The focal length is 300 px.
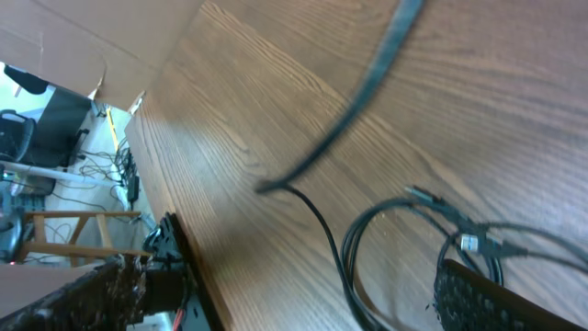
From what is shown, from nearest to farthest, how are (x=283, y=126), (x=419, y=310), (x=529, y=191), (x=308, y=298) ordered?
(x=529, y=191), (x=419, y=310), (x=308, y=298), (x=283, y=126)

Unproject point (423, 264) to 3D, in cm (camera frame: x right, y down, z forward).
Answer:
(13.4, 10.2, 30.2)

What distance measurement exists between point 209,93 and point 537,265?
0.585 metres

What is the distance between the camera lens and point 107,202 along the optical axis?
2.850 meters

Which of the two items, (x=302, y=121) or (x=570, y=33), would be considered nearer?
(x=570, y=33)

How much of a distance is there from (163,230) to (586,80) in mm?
617

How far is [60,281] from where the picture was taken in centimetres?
28.6

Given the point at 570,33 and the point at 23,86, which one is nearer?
the point at 570,33

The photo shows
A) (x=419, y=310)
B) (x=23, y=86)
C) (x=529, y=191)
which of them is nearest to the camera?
(x=529, y=191)

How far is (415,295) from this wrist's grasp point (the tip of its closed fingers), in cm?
25.9

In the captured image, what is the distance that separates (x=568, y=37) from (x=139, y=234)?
8.648 feet

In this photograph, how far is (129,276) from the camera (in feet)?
0.282

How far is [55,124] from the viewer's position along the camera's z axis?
3724mm

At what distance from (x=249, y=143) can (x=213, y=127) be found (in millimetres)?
117

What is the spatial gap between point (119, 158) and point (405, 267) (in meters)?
3.217

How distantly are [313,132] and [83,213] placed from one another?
95.21 inches

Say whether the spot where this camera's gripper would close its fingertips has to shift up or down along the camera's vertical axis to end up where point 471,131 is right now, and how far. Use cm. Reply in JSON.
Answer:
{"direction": "up", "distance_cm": 6.9}

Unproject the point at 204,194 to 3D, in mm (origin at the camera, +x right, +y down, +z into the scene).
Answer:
(-160, 55, 547)

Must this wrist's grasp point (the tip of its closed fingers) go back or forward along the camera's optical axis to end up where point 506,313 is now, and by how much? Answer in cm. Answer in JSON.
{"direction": "back", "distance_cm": 3.0}

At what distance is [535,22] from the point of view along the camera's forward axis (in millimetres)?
300

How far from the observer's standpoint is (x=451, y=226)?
29.6cm

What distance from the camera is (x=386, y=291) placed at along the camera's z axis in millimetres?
317

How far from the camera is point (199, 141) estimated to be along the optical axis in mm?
601

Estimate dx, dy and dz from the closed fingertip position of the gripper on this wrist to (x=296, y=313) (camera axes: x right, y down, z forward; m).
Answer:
(0.006, 0.153, 0.278)

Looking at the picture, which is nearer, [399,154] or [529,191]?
[529,191]

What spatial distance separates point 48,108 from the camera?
144.00 inches

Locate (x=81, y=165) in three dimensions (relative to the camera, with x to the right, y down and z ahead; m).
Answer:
(-2.523, 0.010, 3.546)
